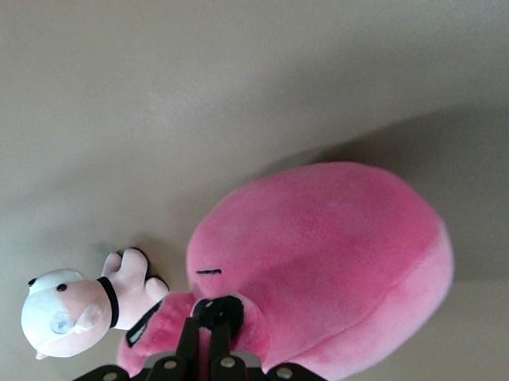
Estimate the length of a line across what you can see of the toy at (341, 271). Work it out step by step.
Real span ≈ 16.7 cm
Endpoints: (187, 267), (452, 274)
Apparent span = √((452 − 187)² + (274 − 267)²) = 265 px
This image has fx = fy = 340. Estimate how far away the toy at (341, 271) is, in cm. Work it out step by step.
Distance = focal length × real span / apparent span = 340 × 16.7 / 265 = 21.4 cm
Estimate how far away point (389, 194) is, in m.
0.22
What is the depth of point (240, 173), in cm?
36.5
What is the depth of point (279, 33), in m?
0.28
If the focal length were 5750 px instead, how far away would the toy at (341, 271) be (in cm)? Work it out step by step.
Distance = focal length × real span / apparent span = 5750 × 16.7 / 265 = 362.4 cm
